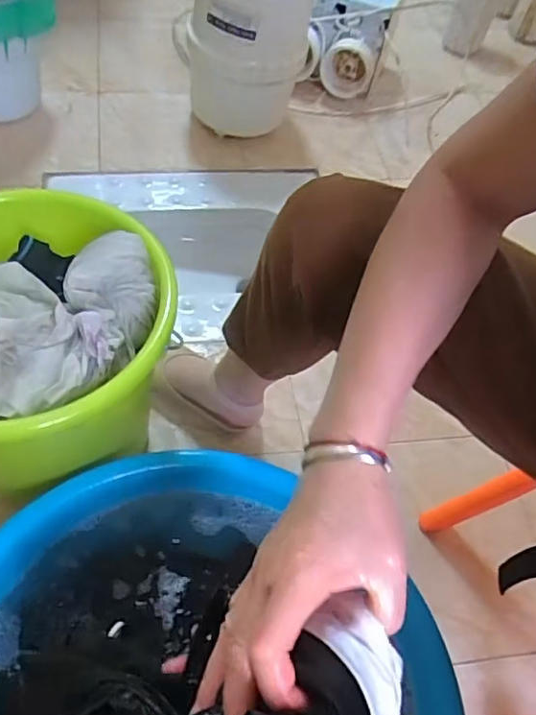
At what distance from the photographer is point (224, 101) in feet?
3.871

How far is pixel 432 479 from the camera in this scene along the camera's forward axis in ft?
2.906

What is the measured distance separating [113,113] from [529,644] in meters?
1.217

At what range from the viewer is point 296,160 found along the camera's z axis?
4.001 ft

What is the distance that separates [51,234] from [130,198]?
48.7 centimetres

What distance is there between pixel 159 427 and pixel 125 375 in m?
0.317

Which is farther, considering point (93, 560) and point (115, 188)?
point (115, 188)

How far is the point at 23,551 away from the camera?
1.913ft

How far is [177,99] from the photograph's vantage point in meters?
1.260

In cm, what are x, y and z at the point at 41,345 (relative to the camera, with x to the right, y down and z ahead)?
(-21.7, -1.1, 53.7)

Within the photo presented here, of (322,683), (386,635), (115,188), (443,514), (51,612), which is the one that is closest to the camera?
(322,683)

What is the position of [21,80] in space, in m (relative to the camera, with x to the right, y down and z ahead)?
(-0.480, -0.539, 1.101)

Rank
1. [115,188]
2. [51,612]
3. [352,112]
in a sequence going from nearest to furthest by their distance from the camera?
[51,612] → [115,188] → [352,112]

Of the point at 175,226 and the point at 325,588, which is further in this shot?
the point at 175,226

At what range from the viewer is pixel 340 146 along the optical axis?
125.0cm

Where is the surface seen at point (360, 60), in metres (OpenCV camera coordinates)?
(0.205, -0.667, 1.322)

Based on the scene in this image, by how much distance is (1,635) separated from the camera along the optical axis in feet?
1.793

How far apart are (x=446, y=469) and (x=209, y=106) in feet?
2.804

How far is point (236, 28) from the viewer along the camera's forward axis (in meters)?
1.042

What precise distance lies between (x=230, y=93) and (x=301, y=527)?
3.437 ft

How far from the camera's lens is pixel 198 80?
112.7 cm

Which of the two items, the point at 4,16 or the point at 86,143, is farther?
the point at 86,143

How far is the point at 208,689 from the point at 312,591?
8.0 centimetres
